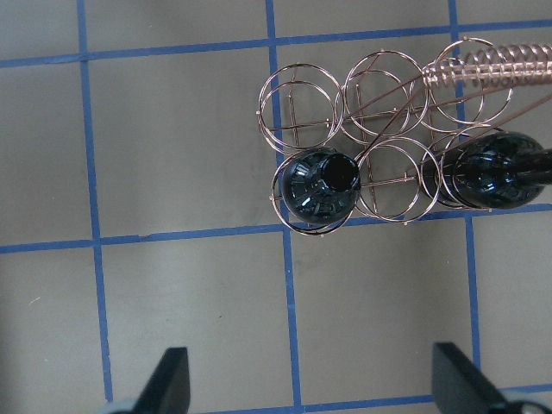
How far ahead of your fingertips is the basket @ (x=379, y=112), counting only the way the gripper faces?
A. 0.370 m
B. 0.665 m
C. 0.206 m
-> A
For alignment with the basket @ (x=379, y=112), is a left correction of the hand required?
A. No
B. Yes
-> A
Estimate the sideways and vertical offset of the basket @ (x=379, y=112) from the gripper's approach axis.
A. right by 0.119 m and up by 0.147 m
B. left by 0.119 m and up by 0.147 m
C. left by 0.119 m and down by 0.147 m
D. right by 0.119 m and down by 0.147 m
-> A
